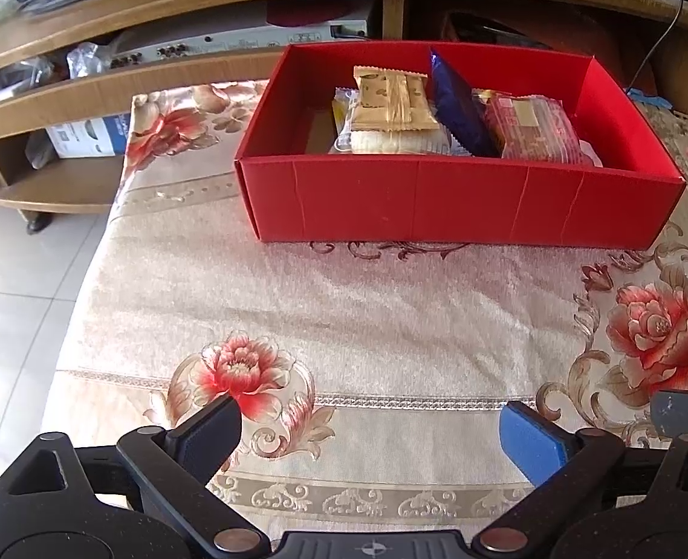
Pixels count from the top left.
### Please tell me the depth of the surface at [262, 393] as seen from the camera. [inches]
Approximately 9.2 inches

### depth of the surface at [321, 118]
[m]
Approximately 0.395 meters

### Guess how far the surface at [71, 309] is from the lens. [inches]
Approximately 24.7 inches

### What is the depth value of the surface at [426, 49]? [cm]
Approximately 35.4 centimeters

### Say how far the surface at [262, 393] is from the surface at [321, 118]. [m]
Approximately 0.264 meters

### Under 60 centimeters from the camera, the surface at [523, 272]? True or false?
True

